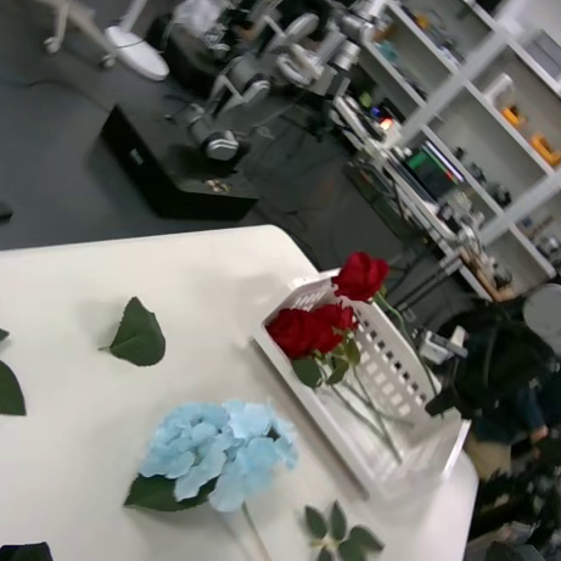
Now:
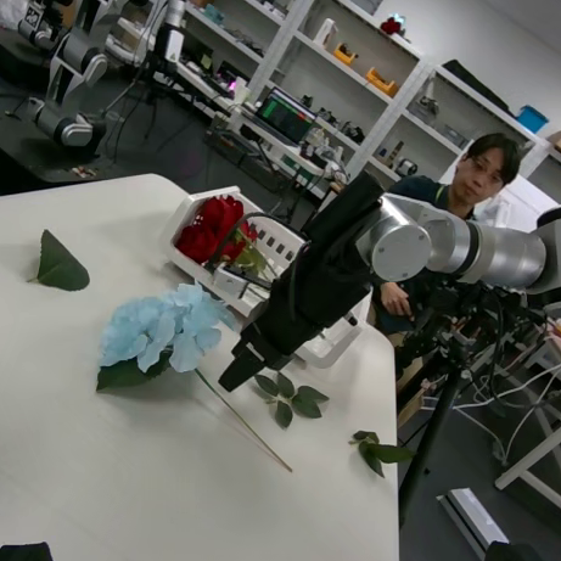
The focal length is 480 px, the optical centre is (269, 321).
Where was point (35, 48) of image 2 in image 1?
[212, 58]
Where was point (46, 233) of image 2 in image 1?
[134, 300]
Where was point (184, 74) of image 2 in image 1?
[340, 109]
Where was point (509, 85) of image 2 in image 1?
out of view
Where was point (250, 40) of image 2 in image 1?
[417, 82]
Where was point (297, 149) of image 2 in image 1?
[435, 206]
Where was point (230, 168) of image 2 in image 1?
[362, 204]
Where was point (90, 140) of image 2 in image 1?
[233, 156]
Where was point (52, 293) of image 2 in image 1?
[120, 367]
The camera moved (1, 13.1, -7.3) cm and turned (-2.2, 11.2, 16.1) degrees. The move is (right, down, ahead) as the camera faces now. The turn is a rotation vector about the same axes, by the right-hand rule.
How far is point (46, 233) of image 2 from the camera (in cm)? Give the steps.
In image 1: (134, 300)
Lens distortion: small
Without the rotation = (134, 300) rotated by (2.2, -11.2, -16.1) degrees = (23, 335)
Shift in y = 335 − 233 = 102 px
Pixels from centre = 335 − 321 = 14 px
Depth = (focal length × move down − pixels from centre × move ahead) ÷ shift = (480 × 13.1 − 14 × (-7.3)) ÷ 102 = (6288 − (-102.2)) ÷ 102 = 6390.2 ÷ 102 = 62.6 cm
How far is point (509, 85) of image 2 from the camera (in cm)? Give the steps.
In image 1: out of view, so can't triangulate
Depth ≈ 498.0 cm
